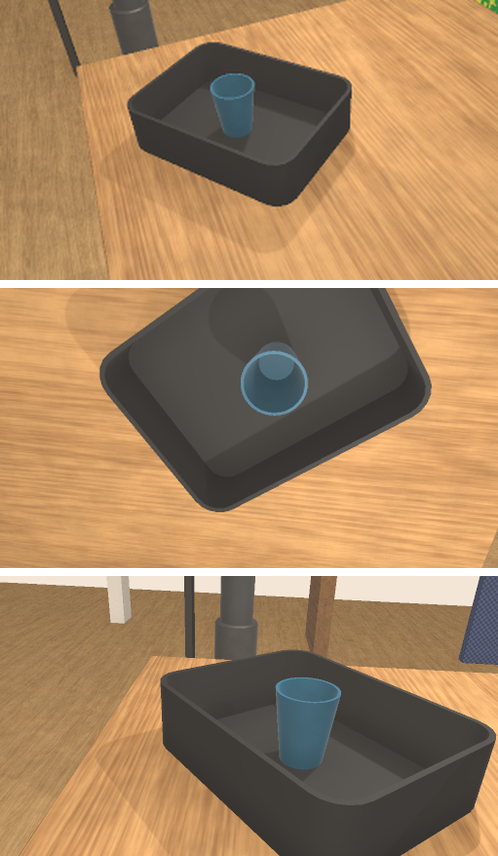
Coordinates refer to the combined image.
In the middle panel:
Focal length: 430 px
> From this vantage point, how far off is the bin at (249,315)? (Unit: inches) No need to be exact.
19 inches.
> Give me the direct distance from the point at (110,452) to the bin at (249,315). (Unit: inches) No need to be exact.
10 inches.
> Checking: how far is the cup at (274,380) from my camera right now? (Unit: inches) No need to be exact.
20 inches.
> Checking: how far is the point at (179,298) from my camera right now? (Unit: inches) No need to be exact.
19 inches.
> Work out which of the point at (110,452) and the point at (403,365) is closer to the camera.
The point at (403,365).
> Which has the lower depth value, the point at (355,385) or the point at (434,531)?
The point at (355,385).
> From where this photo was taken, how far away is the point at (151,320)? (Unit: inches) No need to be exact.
20 inches.
